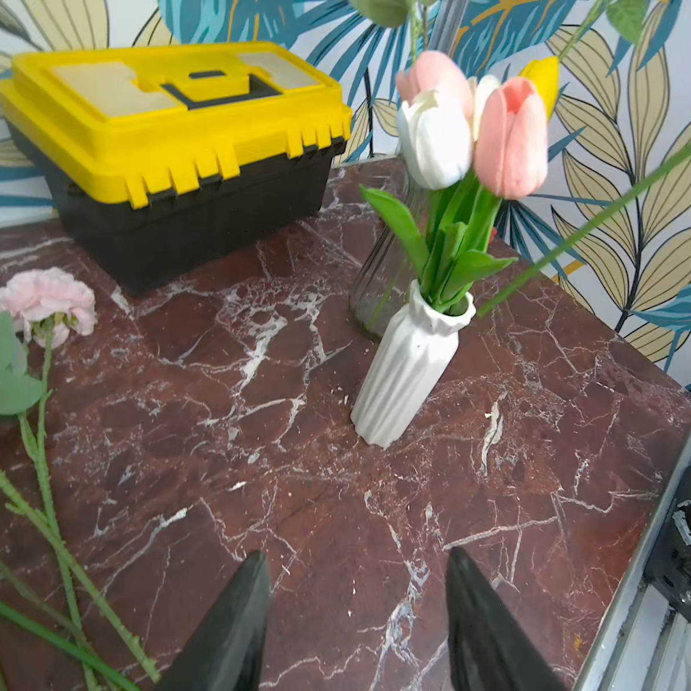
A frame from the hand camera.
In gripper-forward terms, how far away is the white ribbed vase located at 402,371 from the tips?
approx. 216 millimetres
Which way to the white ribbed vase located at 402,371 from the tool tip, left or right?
right
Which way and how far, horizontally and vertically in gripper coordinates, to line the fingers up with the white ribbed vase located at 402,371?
39 millimetres to the right, 77 millimetres down
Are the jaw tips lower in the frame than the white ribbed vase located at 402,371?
yes
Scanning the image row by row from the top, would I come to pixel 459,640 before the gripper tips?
no
